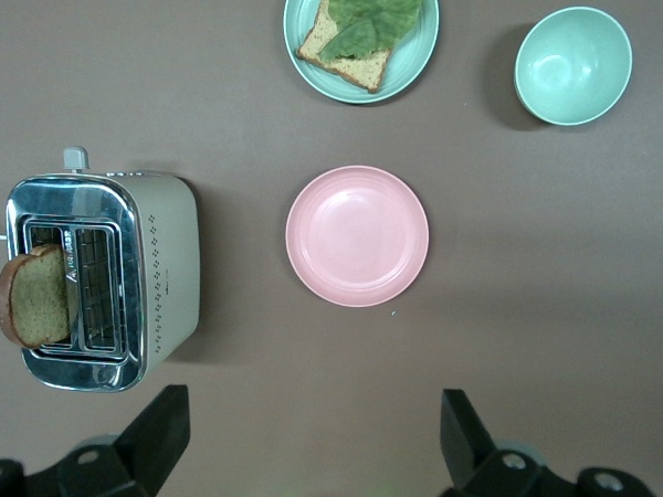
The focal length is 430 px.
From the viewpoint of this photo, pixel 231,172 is 62.1 centimeters away.
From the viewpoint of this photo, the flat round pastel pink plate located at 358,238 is 61.5 centimeters away.
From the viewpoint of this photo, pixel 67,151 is 50.4 centimeters away.
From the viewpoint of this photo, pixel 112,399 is 70.3 centimeters away.
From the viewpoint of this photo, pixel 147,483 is 12.1 centimeters away.
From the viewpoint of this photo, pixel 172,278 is 54.4 centimeters away.
